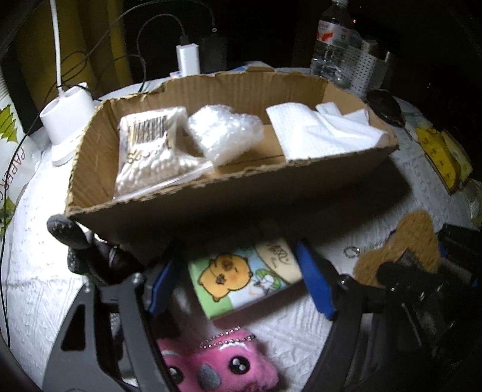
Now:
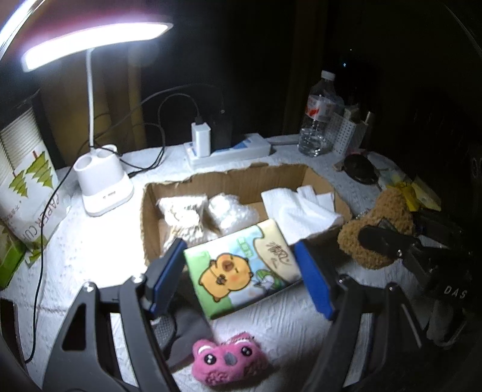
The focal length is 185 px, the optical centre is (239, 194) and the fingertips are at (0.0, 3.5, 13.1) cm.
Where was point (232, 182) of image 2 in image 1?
[223, 90]
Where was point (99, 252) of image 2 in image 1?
[55, 206]
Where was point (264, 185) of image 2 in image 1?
[270, 100]
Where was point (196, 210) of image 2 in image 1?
[165, 124]
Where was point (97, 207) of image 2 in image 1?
[62, 154]
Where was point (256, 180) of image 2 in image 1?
[258, 90]
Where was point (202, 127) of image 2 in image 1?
[188, 46]
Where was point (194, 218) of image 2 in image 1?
[162, 136]
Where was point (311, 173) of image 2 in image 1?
[333, 88]
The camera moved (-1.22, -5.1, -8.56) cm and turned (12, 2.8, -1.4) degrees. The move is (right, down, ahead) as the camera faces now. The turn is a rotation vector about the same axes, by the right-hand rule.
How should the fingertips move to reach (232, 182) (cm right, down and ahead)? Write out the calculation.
In image 1: (223, 90)
Lens distortion: too large to triangulate
Depth by eye ≈ 27.0 cm
Right of the camera = (x − centre x) × depth / focal length = (232 − 239) × 27.0 / 185 = -1.0 cm
Down from the camera = (y − centre y) × depth / focal length = (182 − 194) × 27.0 / 185 = -1.8 cm
From the fingertips = (right, down, depth) − fingertips = (-1.0, -1.8, 27.0) − (0.0, 3.5, 13.1) = (-1.0, -5.3, 13.9) cm
Between the fingers? no
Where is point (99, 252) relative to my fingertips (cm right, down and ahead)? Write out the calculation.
In image 1: (55, 206)
Lens distortion: too large to triangulate
Depth by eye ≈ 20.2 cm
Right of the camera ≈ -20.5 cm
Down from the camera ≈ 8.4 cm
From the fingertips = (right, down, depth) − fingertips = (-20.5, 8.4, 20.2) − (0.0, 3.5, 13.1) = (-20.5, 4.9, 7.1) cm
Between the fingers? no
